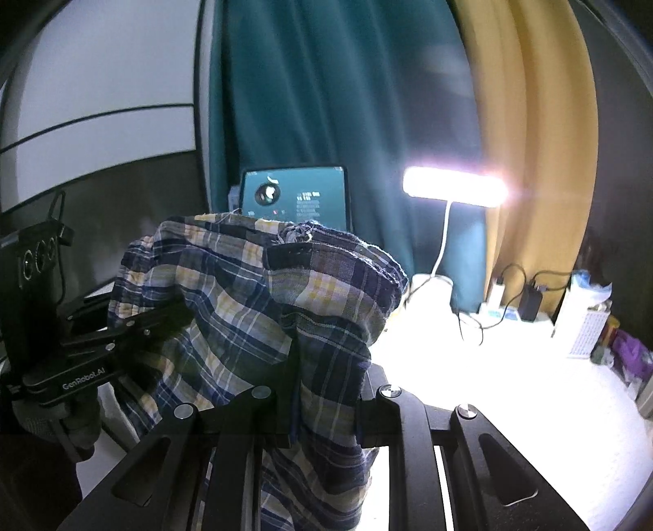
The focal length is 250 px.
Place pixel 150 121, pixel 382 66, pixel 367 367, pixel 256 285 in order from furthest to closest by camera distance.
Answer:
pixel 150 121 > pixel 382 66 > pixel 256 285 > pixel 367 367

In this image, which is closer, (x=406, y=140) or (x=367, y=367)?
(x=367, y=367)

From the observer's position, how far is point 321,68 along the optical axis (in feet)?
1.326

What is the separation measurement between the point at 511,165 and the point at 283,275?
442 mm

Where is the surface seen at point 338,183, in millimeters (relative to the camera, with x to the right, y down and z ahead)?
(33, -207, 513)

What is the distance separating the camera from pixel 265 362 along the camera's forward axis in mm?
121

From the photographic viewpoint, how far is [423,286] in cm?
47.4

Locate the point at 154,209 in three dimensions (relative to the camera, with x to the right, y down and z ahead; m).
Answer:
(-0.517, -0.217, 0.624)

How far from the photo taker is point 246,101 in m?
0.534

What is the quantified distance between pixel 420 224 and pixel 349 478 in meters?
0.450

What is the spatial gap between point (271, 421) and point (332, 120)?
55.8cm

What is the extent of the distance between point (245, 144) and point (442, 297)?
0.619m

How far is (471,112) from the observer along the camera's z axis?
10.19 inches

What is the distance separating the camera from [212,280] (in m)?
0.144

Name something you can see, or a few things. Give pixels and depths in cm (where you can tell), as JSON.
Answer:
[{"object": "tabletop", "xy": [509, 387], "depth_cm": 29.6}, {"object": "lit bar lamp", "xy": [455, 189], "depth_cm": 29.8}, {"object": "white carton", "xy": [588, 331]}]

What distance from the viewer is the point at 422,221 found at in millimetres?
441

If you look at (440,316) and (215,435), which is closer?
(215,435)

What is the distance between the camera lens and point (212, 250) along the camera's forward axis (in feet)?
0.473
